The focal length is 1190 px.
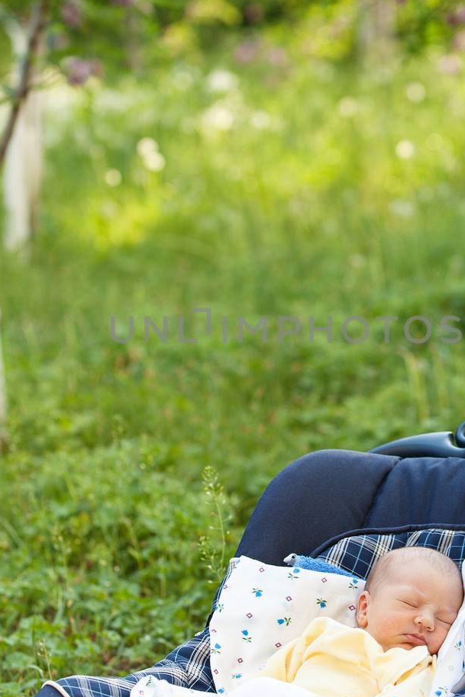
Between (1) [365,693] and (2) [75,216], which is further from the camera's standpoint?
(2) [75,216]

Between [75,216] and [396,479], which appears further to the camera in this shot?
[75,216]

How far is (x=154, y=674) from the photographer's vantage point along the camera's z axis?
278 cm

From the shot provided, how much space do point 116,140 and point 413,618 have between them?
6990 mm

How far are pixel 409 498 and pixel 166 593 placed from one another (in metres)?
1.09

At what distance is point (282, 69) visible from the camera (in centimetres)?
1070

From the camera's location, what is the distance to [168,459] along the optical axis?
15.0 feet

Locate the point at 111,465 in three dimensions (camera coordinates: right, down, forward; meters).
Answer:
(-0.44, 0.43, 4.38)

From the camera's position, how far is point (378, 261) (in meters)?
6.43

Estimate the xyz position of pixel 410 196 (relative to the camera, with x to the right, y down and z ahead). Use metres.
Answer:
(1.19, -1.02, 7.92)

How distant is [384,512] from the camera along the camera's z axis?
3.04 metres

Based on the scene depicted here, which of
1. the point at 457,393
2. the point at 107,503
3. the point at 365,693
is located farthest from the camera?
the point at 457,393

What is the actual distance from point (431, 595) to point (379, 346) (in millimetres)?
2857

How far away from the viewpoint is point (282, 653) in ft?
9.04

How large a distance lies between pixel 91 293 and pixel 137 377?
1.34 metres

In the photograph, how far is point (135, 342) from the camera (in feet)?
18.8

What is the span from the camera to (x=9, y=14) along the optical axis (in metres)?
6.61

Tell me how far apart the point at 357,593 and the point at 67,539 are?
4.75 ft

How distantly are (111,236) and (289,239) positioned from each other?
1240mm

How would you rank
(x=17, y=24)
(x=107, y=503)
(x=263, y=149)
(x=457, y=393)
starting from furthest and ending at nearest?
(x=263, y=149)
(x=17, y=24)
(x=457, y=393)
(x=107, y=503)

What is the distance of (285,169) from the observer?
8.33 meters

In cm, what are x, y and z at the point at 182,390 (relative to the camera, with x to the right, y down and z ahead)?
(-22, 18, 521)

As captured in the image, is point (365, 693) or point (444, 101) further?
point (444, 101)
